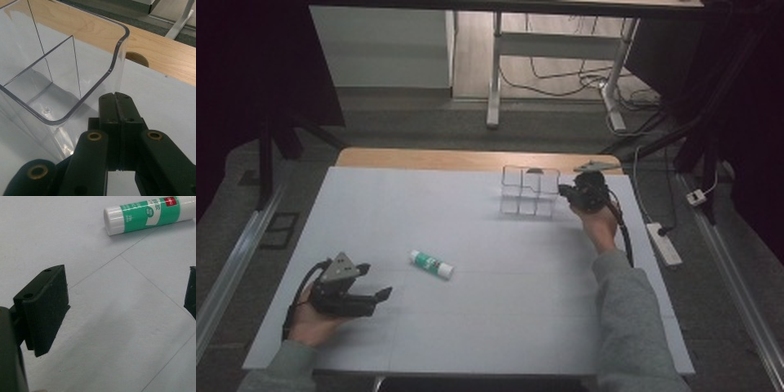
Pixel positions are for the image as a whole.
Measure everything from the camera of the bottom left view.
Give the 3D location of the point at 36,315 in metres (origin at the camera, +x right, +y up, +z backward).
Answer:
(-0.026, -0.009, -0.078)

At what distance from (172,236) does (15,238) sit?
0.157 m

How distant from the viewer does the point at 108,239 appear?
0.175 metres

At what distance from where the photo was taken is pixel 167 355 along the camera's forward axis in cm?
12.0

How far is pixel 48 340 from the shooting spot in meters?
0.087

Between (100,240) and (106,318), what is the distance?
0.082 m

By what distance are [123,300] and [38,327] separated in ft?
0.257

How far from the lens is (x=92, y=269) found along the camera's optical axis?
159mm

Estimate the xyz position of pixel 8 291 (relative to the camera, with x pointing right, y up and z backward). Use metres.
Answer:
(-0.073, 0.002, -0.154)

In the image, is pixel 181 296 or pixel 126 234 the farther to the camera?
pixel 126 234

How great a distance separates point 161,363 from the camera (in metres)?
0.118

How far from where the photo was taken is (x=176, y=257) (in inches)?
6.25

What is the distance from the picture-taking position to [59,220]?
0.630ft

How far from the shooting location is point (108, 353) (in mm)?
124

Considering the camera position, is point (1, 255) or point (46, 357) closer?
point (46, 357)

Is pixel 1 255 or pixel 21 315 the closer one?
pixel 21 315

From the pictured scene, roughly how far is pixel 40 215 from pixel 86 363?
162 mm
